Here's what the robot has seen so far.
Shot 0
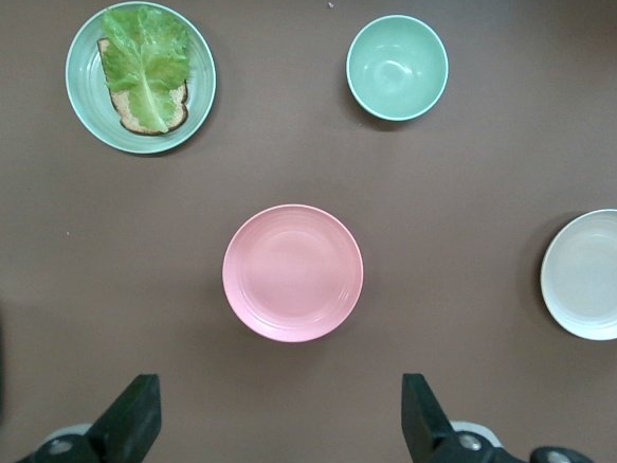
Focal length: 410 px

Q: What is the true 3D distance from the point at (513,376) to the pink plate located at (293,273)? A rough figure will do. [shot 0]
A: 38 centimetres
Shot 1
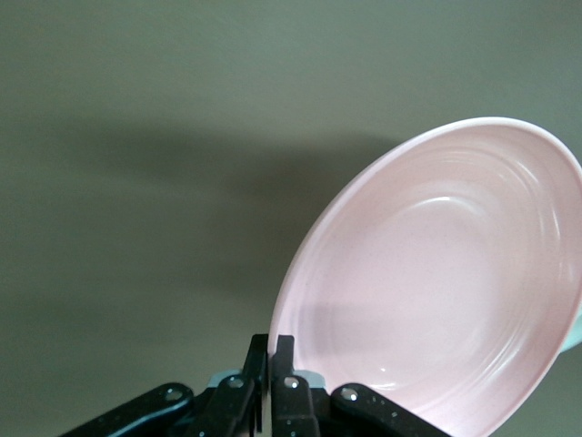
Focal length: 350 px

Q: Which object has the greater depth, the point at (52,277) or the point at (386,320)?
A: the point at (52,277)
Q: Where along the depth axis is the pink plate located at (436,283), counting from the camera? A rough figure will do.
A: 20 centimetres
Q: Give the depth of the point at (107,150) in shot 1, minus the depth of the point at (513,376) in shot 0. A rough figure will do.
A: -39 centimetres
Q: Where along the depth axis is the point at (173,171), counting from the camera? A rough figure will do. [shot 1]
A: 26 centimetres
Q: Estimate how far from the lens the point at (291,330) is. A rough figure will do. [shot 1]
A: 18 centimetres
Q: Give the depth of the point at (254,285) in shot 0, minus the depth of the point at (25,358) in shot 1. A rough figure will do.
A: 31 centimetres
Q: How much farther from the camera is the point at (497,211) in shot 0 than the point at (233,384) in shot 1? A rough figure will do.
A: 49 centimetres
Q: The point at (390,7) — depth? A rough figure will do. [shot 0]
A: 57 centimetres
